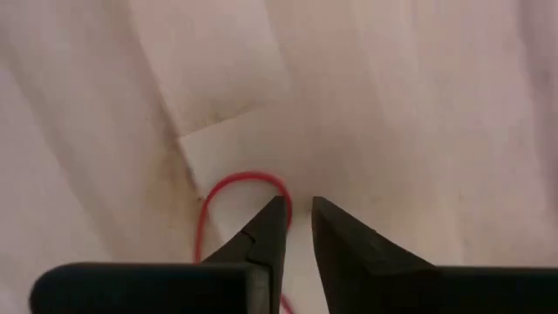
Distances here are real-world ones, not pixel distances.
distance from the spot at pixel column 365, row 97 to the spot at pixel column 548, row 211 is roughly 9 centimeters
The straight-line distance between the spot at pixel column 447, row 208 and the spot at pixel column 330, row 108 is 6 centimeters.
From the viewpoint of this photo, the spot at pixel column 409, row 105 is 10 centimeters away.
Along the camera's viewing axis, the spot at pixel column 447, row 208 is 11 centimeters out.
